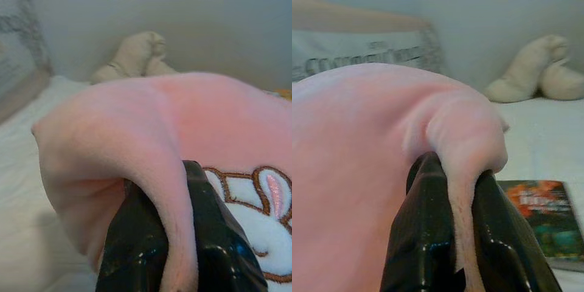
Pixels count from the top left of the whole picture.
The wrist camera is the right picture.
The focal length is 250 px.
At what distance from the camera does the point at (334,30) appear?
That's 79.2 cm.

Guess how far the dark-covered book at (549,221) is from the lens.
The dark-covered book at (549,221) sits about 42.9 cm away.

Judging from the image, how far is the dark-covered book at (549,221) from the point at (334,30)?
Straight line: 81.7 cm.

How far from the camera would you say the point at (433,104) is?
10.2 cm from the camera.

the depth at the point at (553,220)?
Depth: 43.1 cm.

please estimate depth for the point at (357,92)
I'd estimate 11.0 cm.

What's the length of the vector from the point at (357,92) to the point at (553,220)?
It comes to 42.4 cm.

